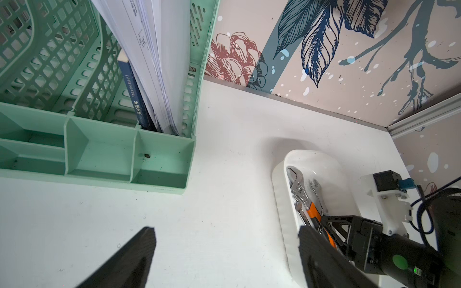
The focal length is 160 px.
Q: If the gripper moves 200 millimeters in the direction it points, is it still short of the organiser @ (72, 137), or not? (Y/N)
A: N
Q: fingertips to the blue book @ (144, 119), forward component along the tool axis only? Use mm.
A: Roughly 156 millimeters
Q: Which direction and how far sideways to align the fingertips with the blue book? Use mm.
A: 117 millimeters to the left
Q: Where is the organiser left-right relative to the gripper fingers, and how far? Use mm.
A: 211 millimeters to the left
